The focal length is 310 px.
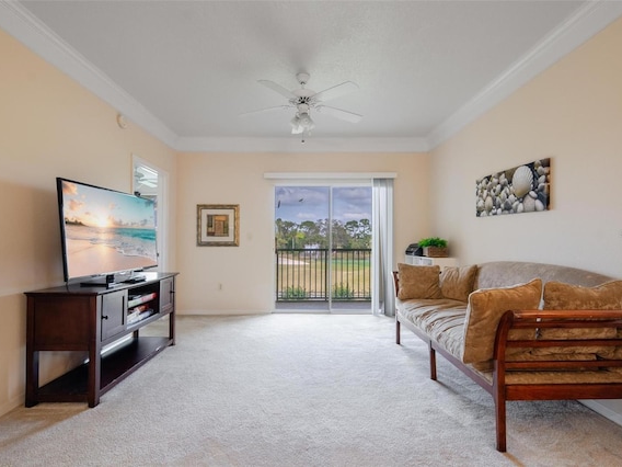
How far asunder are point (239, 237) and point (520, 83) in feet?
12.8

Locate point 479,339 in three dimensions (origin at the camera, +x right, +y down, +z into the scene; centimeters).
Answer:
(94, 59, 172)

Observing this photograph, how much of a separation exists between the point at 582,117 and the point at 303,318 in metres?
3.72

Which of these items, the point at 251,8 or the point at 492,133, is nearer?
the point at 251,8

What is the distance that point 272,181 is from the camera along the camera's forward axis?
4841 mm

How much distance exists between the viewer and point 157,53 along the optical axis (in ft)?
8.34

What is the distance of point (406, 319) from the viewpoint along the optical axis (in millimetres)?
3083

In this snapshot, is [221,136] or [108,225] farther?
[221,136]

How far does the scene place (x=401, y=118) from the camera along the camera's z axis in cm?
401

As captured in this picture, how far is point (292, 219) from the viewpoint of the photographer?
5.06 metres

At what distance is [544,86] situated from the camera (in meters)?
2.58

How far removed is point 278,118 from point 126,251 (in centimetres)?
239

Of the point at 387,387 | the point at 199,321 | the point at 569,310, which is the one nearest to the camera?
the point at 569,310

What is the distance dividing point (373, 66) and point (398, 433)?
2.83 m

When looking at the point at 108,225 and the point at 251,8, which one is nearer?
the point at 251,8

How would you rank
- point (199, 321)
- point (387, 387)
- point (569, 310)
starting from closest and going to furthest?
point (569, 310)
point (387, 387)
point (199, 321)

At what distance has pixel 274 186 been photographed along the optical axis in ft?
15.9

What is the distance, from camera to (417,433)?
6.07ft

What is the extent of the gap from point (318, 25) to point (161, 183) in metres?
3.23

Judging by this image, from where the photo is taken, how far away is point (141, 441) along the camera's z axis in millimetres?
1754

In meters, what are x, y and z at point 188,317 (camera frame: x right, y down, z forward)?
(-1.82, 1.24, 4.53)

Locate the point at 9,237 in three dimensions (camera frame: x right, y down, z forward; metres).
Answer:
(-2.04, 0.03, 2.05)

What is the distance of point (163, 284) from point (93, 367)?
116 cm
